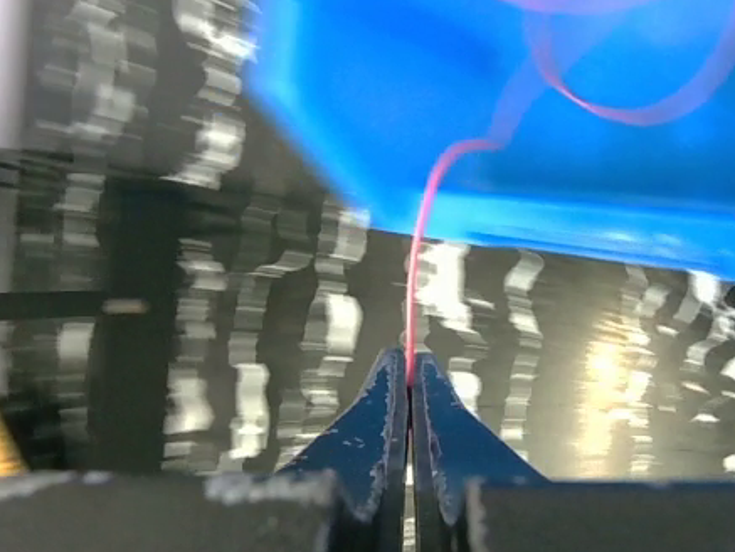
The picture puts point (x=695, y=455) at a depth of 8.6 inches.
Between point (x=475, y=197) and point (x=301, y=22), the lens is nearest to point (x=301, y=22).
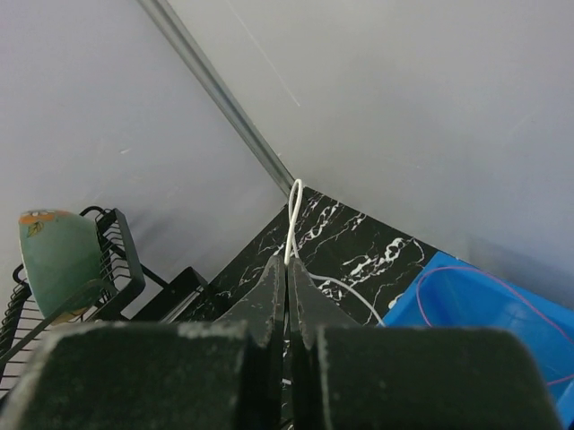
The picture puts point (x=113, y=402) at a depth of 1.2 inches.
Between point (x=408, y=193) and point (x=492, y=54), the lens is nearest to point (x=492, y=54).
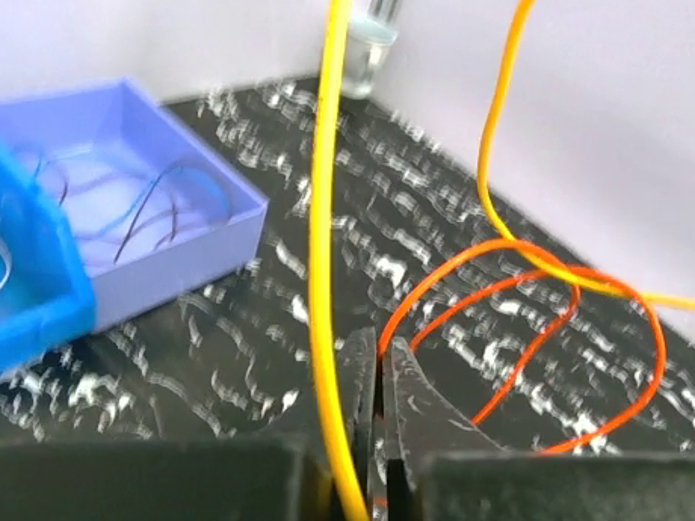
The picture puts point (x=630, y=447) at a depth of 21.5 inches.
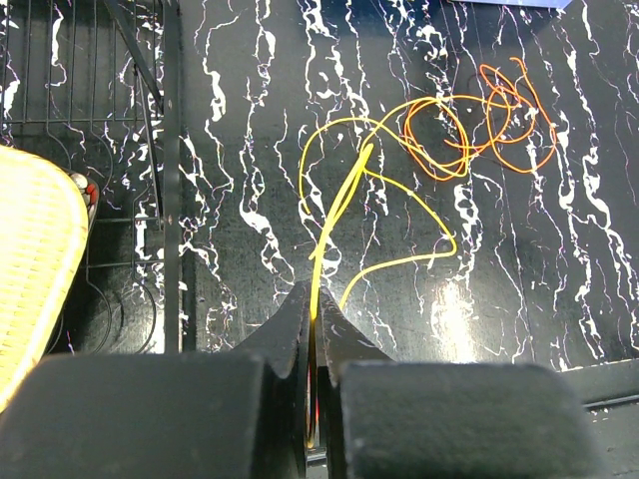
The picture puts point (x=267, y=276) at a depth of 13.9 inches.
